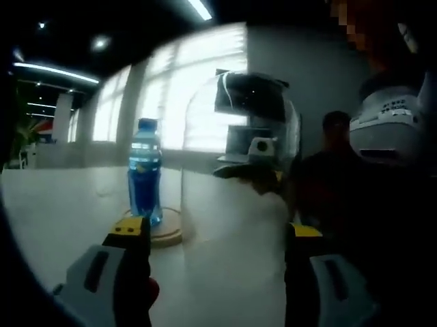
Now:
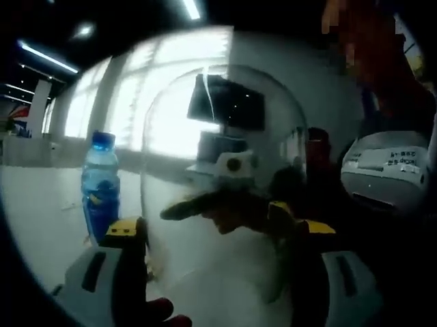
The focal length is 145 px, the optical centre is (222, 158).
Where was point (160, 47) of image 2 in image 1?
[180, 49]
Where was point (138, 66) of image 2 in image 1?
[161, 70]
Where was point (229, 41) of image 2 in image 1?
[244, 36]
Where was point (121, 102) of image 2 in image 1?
[148, 105]
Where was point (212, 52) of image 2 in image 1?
[230, 49]
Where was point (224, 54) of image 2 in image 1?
[242, 49]
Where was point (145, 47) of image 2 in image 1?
[165, 51]
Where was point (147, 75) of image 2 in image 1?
[171, 77]
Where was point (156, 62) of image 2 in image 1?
[177, 64]
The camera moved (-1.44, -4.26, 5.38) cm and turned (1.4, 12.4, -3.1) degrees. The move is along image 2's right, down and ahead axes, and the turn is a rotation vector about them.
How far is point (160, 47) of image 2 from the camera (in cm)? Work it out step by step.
Match in image 1: (180, 49)
Lens distortion: too large to triangulate
Depth ≈ 157.6 cm
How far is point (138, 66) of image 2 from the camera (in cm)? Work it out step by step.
Match in image 1: (161, 70)
Lens distortion: too large to triangulate
Depth ≈ 163.7 cm
